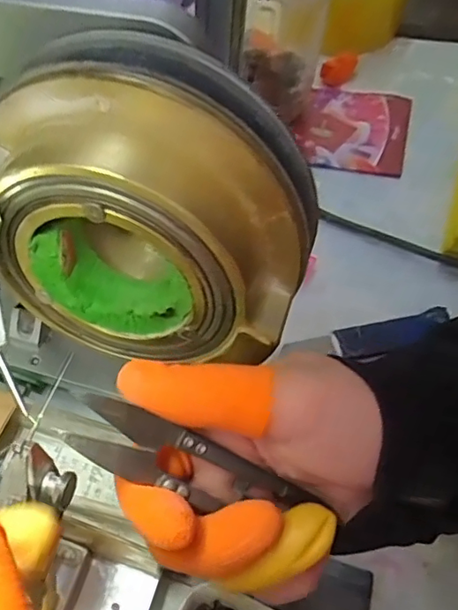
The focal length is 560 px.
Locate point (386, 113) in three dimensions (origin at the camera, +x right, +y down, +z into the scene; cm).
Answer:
(11.7, -14.3, 49.1)

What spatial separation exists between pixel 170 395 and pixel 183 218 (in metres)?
0.05

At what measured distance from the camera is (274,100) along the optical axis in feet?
1.49

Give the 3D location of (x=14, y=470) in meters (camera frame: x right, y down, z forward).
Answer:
(-0.062, 0.047, 0.149)

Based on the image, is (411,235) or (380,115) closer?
(411,235)

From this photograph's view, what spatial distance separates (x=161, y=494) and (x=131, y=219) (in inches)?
3.19

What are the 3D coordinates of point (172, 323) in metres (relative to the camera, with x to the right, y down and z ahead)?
(-0.021, 0.008, 0.205)

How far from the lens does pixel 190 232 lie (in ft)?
0.54

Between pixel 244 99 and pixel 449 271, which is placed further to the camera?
pixel 449 271

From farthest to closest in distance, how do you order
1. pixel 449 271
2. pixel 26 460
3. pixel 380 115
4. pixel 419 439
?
1. pixel 380 115
2. pixel 449 271
3. pixel 419 439
4. pixel 26 460

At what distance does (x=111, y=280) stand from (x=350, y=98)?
1.145 feet

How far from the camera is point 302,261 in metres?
0.19

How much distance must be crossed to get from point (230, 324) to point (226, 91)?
70mm

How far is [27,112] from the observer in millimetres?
171

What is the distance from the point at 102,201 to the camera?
0.16 m

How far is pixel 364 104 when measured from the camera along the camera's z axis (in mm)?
496

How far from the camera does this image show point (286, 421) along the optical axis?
158 mm

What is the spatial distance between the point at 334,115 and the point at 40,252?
35.2cm

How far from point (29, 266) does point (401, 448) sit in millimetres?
193

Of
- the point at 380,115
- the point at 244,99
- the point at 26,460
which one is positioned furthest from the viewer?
the point at 380,115

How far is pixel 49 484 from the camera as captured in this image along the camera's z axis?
15.5 cm

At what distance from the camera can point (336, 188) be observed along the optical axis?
0.44 metres

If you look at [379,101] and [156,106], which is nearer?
[156,106]
